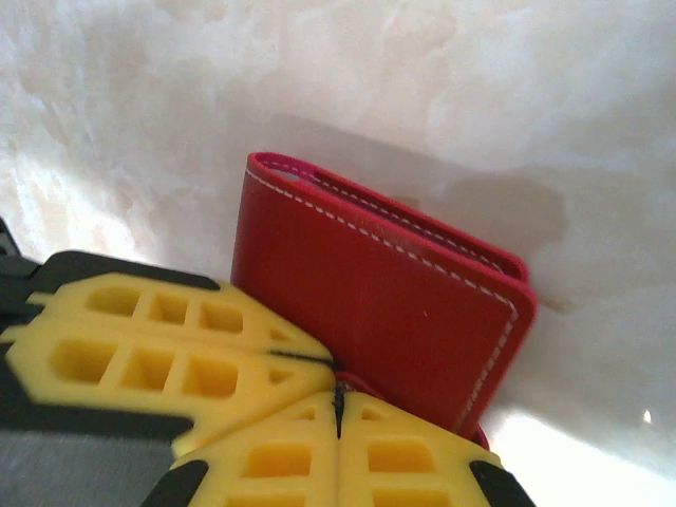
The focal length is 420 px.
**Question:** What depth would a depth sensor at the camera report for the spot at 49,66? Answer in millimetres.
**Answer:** 188mm.

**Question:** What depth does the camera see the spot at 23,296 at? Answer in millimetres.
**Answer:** 84mm.

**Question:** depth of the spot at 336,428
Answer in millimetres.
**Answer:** 73mm.

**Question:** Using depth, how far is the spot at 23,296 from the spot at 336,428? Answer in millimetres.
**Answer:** 69mm.

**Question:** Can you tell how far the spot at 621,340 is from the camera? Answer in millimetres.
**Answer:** 79mm.

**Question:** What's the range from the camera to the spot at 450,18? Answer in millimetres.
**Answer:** 83mm.

